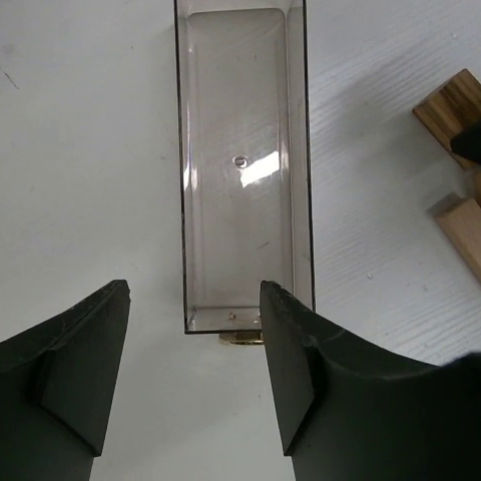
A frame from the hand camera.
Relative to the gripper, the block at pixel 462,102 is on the right.
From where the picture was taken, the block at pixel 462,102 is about 25 centimetres away.
